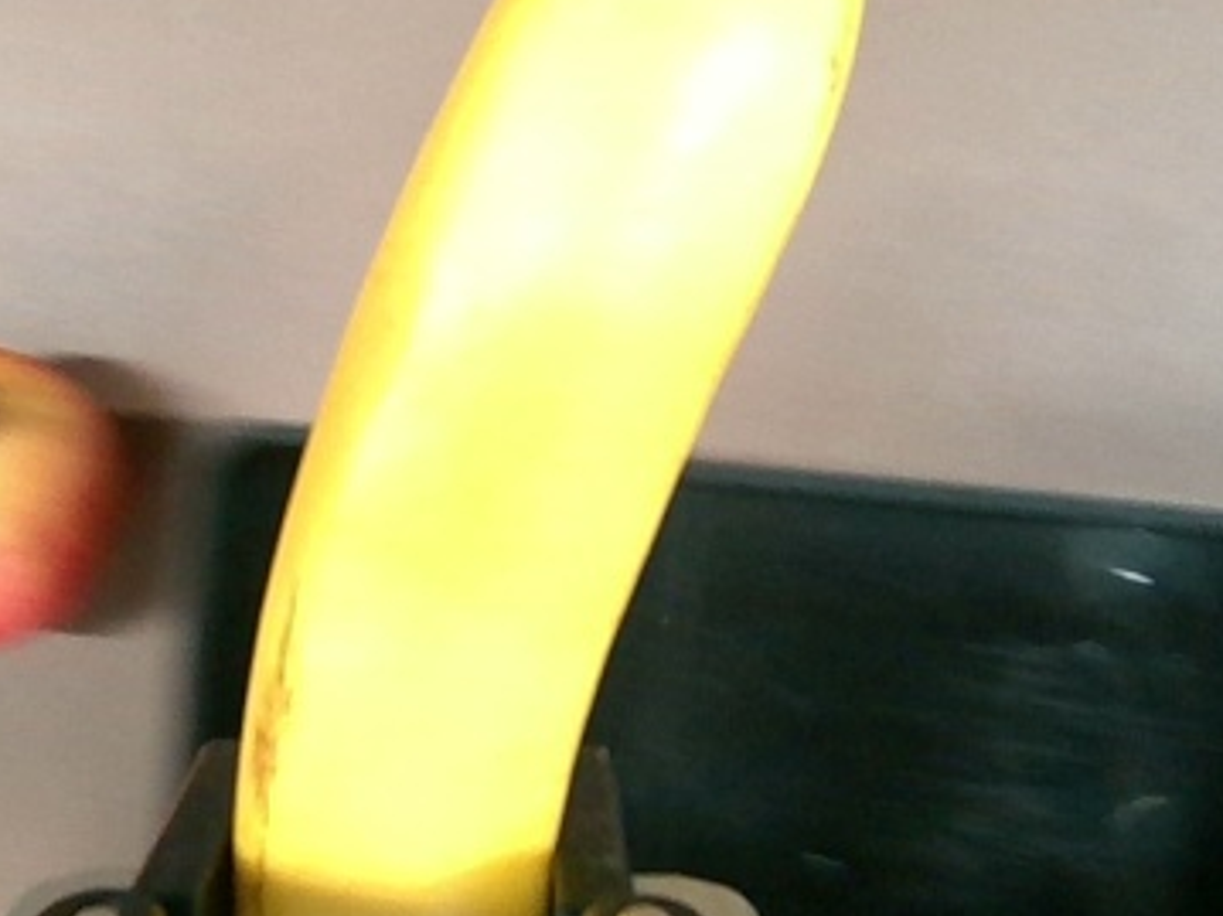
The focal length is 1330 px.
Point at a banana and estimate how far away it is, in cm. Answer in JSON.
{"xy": [621, 154], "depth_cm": 11.3}
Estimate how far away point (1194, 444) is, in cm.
36.0
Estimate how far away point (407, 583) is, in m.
0.120
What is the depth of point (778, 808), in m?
0.370
